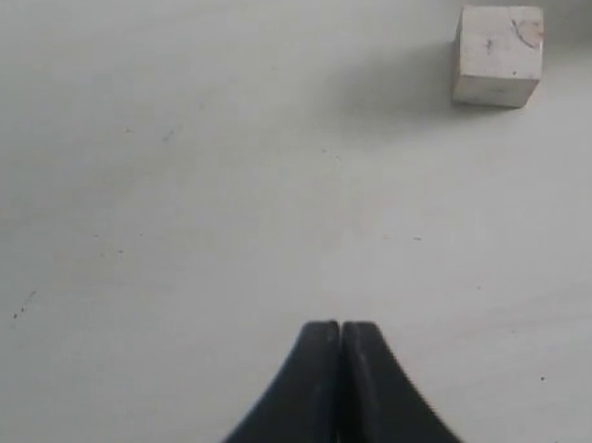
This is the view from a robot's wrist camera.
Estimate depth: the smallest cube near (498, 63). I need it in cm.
31.7 centimeters from the camera.

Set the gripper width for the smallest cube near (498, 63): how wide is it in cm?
I'd estimate 4.2 centimeters.

